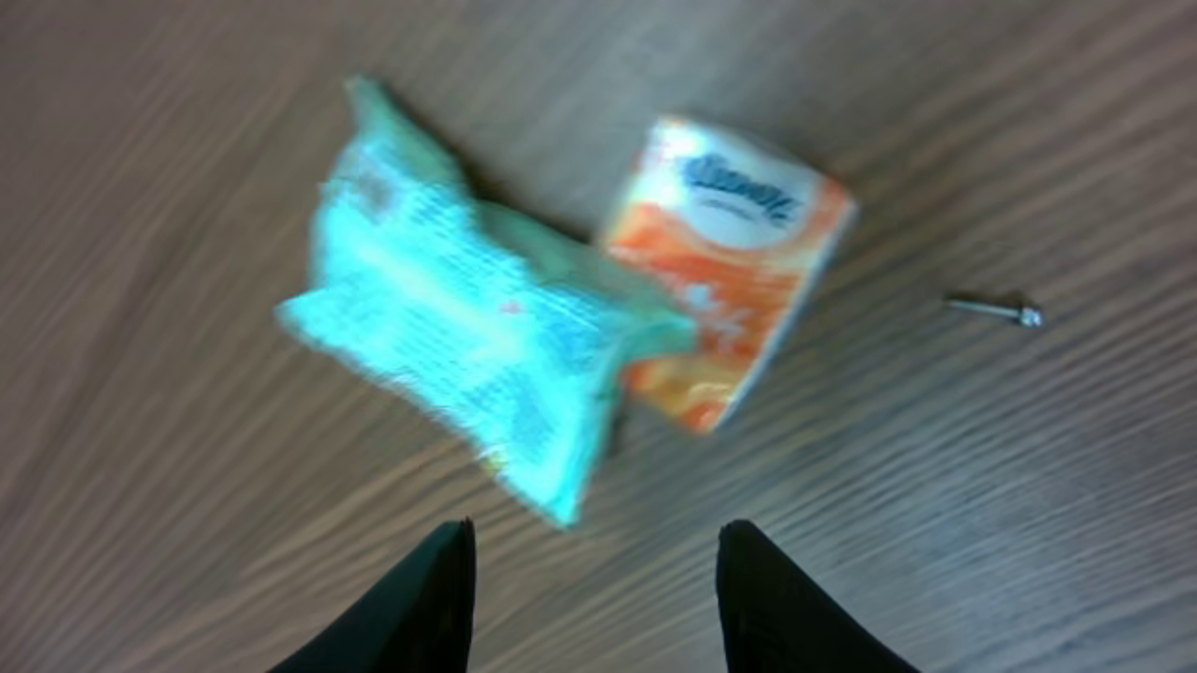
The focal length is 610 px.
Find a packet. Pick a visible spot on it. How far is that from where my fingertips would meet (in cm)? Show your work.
Where the fingertips would meet: at (591, 556), depth ~ 9.5 cm
Packet: at (730, 223), depth ~ 14.9 cm
Ahead = object depth - fingertip depth = 14.9 - 9.5 = 5.4 cm
Right of the fingertips ~ 3.4 cm
Down from the fingertips ~ -6.2 cm
Total distance = sqrt(ahead**2 + right**2 + down**2) = sqrt(5.4**2 + 3.4**2 + (-6.2)**2) = 8.9 cm
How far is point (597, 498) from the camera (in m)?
0.213
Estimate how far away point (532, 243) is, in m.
0.169
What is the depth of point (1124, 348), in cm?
16.6
